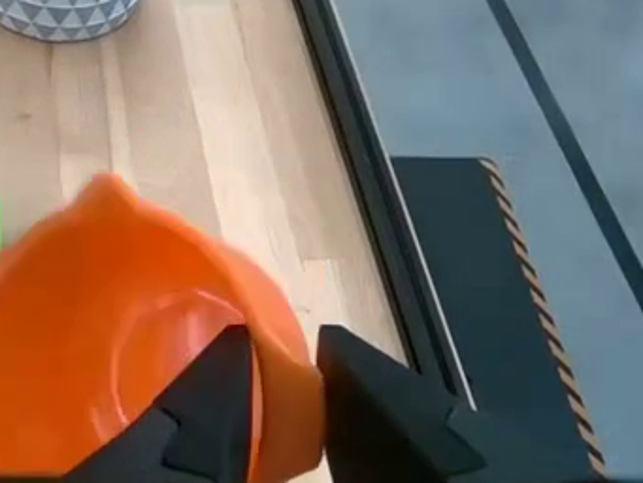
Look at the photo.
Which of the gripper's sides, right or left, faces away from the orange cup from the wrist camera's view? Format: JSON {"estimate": "right"}
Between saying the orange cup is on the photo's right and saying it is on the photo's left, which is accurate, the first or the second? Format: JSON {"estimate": "the second"}
